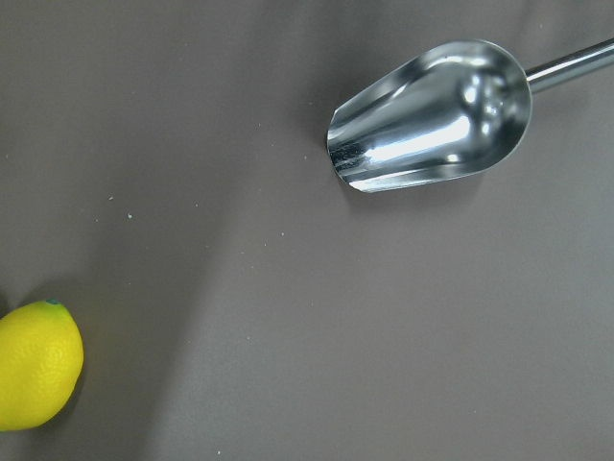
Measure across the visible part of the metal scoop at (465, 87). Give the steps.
True size ≈ 9.4 cm
Endpoints: (444, 44), (502, 159)
Size in pixels = √((502 - 444)² + (159 - 44)²) = 129 px
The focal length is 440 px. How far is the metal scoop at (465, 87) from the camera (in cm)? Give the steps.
Depth = focal length × true size / size in pixels = 440 × 9.4 / 129 = 32.1 cm
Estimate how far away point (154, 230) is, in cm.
34.0
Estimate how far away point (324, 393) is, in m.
0.35
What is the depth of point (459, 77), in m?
0.33
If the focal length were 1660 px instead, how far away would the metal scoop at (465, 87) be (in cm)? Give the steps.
Depth = focal length × true size / size in pixels = 1660 × 9.4 / 129 = 121.0 cm
